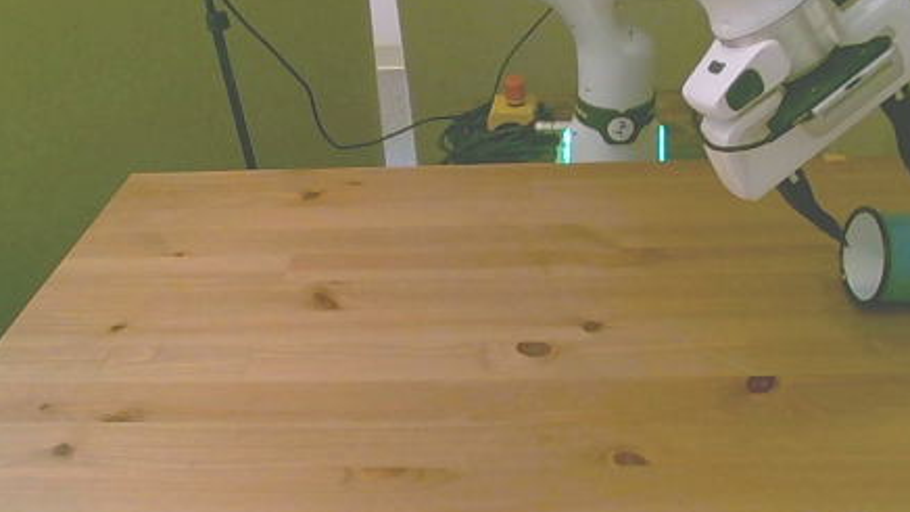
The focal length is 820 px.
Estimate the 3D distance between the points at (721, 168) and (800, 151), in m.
0.06
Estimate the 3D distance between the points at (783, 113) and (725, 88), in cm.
6.4
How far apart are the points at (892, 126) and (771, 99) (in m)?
0.14
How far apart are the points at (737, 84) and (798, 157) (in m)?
0.09
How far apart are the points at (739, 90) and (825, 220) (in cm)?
15.6
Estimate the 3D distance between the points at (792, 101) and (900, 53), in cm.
9.3
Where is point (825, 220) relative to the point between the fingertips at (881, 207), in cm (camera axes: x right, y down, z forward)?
-5.6, 1.1, -1.9
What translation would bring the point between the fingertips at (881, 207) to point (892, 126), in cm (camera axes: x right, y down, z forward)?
-0.4, -6.7, -2.6
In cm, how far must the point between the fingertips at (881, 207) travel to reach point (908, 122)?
7.8
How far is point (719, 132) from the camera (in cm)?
63.2
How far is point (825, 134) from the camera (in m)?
0.65
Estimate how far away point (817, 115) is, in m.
0.65
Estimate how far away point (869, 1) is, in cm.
62.9
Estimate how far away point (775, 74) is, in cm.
60.7
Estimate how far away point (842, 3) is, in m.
0.63
